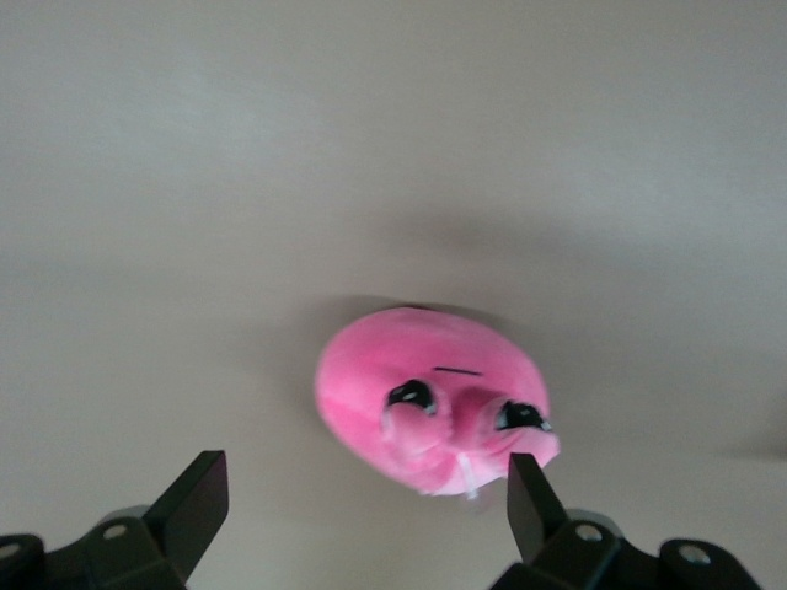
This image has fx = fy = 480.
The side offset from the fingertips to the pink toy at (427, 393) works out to 29 millimeters to the right.
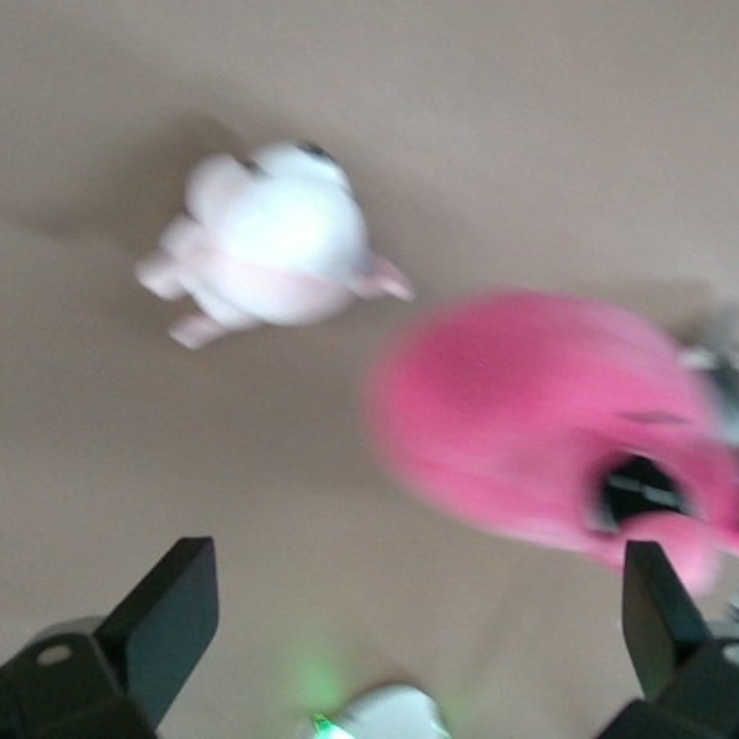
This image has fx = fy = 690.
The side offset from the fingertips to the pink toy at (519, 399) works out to 34 millimeters to the right.
